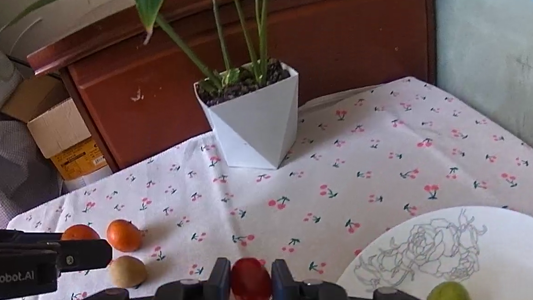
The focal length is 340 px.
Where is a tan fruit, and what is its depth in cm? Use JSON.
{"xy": [127, 271], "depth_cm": 24.8}
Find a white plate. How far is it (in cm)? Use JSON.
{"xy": [530, 290], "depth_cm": 15.7}
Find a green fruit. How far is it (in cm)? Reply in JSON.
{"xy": [448, 299], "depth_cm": 15.1}
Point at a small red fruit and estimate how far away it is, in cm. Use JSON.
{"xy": [250, 282], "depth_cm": 13.0}
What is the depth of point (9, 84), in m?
0.493
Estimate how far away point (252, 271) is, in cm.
13.2
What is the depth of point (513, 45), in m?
0.258
